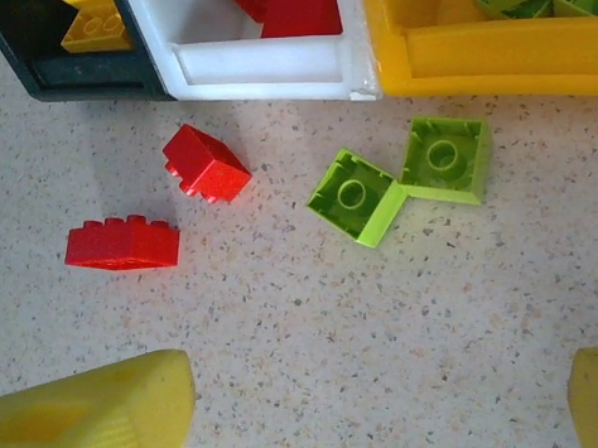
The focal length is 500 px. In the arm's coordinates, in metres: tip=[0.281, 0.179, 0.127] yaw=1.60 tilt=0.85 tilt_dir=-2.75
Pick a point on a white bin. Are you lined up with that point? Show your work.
White bin: pixel (210, 54)
Spot straight below the gripper: (489, 365)
Gap right in the image ≈ -0.114 m
Gap up in the image ≈ 0.142 m
Image right, in the arm's axes = (cos(yaw), sin(yaw)) = (cos(1.60), sin(1.60)) = (-0.029, 1.000)
Image up, in the arm's axes = (-sin(yaw), cos(yaw)) = (-1.000, -0.029)
Move = gap right × image right + gap up × image up = -0.114 × (-0.029, 1.000) + 0.142 × (-1.000, -0.029) = (-0.139, -0.118) m
New position = tip + move = (0.281, 0.179) + (-0.139, -0.118) = (0.142, 0.061) m
Length of the move = √((-0.139)² + (-0.118)²) = 0.182 m
Lined up (within 0.02 m)? 0.182 ≥ 0.02, so no
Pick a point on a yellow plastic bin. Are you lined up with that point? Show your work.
Yellow plastic bin: pixel (437, 47)
Spot straight below the gripper: (489, 365)
Gap right in the image ≈ -0.003 m
Gap up in the image ≈ 0.118 m
Image right, in the arm's axes = (cos(yaw), sin(yaw)) = (cos(1.60), sin(1.60)) = (-0.029, 1.000)
Image up, in the arm's axes = (-sin(yaw), cos(yaw)) = (-1.000, -0.029)
Move = gap right × image right + gap up × image up = -0.003 × (-0.029, 1.000) + 0.118 × (-1.000, -0.029) = (-0.118, -0.006) m
New position = tip + move = (0.281, 0.179) + (-0.118, -0.006) = (0.163, 0.173) m
Length of the move = √((-0.118)² + (-0.006)²) = 0.118 m
Lined up (within 0.02 m)? 0.118 ≥ 0.02, so no
